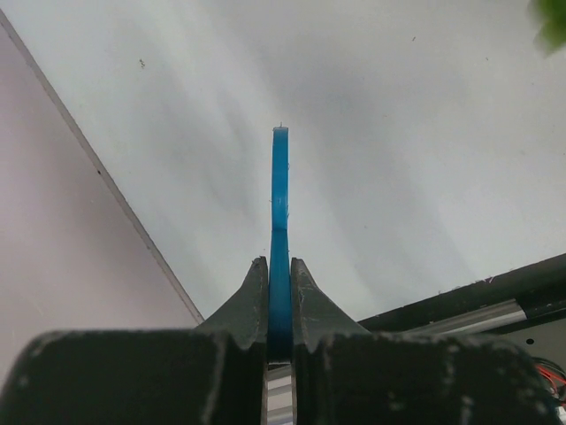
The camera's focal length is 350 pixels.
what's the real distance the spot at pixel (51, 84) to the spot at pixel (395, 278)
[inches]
15.7 in
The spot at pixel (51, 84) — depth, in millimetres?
353 mm
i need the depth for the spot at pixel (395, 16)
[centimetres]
26.2 cm
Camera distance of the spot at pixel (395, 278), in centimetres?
33.4 cm
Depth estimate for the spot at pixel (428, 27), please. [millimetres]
259 mm
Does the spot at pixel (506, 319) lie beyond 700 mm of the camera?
no
